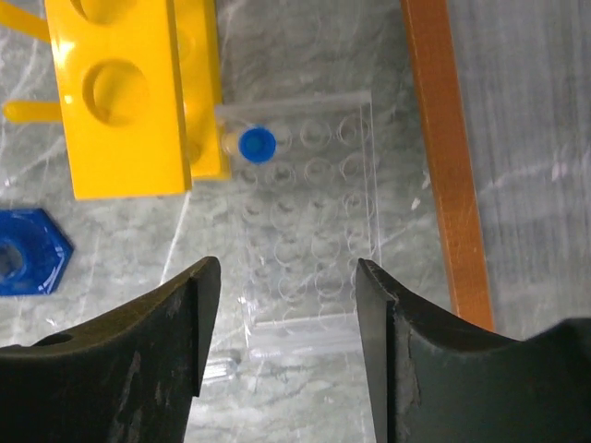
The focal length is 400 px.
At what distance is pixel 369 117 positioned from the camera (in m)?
0.224

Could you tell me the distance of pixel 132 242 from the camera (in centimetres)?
23.5

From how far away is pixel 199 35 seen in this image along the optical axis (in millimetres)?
202

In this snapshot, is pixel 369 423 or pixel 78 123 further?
pixel 369 423

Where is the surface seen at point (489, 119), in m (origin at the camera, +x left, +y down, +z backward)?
(-0.111, -0.058, -0.225)

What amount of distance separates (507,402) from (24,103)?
0.155 m

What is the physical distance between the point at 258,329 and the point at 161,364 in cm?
15.9

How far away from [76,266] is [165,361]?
6.82 inches

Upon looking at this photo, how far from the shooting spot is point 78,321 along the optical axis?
244mm

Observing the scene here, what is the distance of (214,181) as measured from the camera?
0.229 metres

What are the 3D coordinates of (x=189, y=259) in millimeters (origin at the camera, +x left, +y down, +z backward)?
(62, 23, -238)

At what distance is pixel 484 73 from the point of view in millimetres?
219

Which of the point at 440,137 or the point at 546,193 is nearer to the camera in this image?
the point at 440,137

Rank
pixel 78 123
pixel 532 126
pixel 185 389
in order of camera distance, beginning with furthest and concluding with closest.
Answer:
1. pixel 532 126
2. pixel 78 123
3. pixel 185 389

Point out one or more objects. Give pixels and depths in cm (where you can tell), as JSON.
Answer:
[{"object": "yellow rack", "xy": [135, 157], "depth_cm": 13.6}, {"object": "clear well plate", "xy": [310, 231]}]

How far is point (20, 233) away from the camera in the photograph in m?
0.226

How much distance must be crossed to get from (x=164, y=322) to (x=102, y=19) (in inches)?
3.90

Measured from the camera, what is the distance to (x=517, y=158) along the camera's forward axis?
0.752 feet
